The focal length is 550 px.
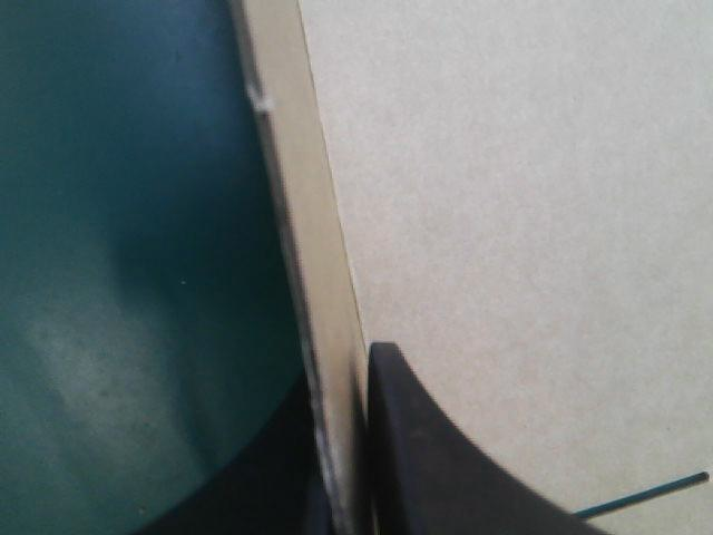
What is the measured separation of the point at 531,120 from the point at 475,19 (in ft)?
0.114

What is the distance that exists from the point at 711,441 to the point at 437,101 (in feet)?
0.507

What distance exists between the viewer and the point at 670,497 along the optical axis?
7.68 inches

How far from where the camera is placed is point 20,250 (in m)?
0.148

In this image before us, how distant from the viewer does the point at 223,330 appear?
6.30 inches

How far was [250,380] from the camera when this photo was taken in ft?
0.535

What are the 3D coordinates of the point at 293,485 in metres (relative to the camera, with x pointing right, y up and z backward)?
(-0.007, -0.030, -0.068)

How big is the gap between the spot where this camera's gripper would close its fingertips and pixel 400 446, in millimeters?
43

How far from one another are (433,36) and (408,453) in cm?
12.5

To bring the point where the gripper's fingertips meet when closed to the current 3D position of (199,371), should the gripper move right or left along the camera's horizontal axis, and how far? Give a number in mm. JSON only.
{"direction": "left", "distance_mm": 46}

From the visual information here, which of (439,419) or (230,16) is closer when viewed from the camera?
(439,419)

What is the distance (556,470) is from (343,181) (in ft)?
0.395

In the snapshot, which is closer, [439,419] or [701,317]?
[439,419]

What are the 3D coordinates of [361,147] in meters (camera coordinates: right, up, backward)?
(0.003, 0.027, -0.162)

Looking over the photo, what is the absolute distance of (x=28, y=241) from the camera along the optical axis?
5.82 inches

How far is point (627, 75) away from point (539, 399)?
0.107m

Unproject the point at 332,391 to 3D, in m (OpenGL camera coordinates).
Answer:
(-0.003, -0.025, -0.092)

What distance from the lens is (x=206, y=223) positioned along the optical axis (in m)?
0.156

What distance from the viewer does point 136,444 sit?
159 millimetres

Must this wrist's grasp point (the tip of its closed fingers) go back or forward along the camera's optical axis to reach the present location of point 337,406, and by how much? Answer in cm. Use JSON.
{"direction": "back", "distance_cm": 2.8}

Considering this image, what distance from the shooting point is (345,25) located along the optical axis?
15.8 cm

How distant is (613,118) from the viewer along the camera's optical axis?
0.175 m

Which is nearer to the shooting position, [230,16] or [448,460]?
[448,460]

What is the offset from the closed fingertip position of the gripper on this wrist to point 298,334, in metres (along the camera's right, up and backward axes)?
(-0.018, 0.003, -0.043)
